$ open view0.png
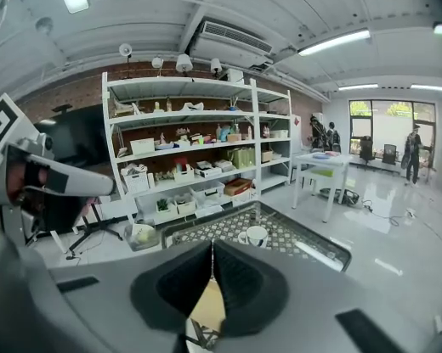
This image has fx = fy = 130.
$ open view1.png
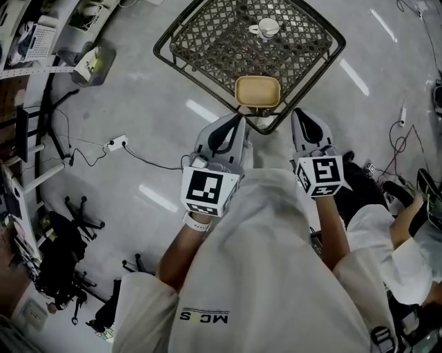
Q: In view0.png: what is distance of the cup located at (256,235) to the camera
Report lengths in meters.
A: 0.41 m
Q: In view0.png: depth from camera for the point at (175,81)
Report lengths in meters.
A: 1.26 m
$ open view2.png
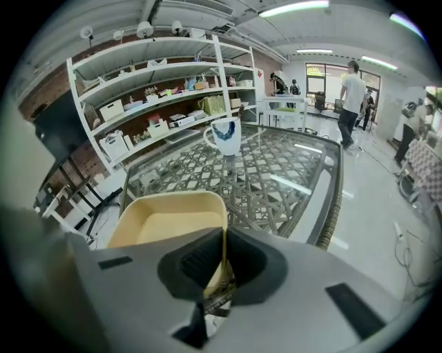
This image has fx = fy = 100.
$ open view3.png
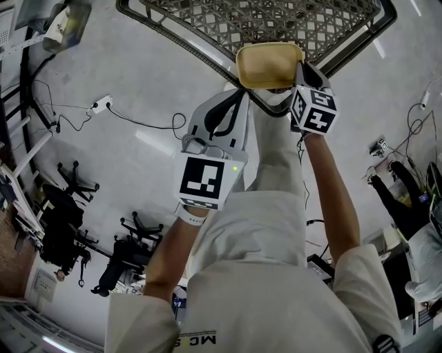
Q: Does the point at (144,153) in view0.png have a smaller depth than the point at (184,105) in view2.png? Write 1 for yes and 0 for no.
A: 1
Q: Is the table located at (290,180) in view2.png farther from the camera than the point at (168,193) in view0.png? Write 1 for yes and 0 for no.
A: 0
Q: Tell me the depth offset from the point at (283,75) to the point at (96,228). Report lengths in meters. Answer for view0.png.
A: -1.02 m
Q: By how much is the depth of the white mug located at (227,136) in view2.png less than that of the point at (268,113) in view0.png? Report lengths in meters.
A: 1.87 m
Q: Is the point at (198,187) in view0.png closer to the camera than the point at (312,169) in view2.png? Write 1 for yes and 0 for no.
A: 0
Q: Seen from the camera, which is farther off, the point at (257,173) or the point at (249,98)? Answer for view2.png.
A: the point at (249,98)
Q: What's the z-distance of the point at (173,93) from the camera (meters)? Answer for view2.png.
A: 1.09 m
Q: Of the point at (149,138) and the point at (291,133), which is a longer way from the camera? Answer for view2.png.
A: the point at (149,138)
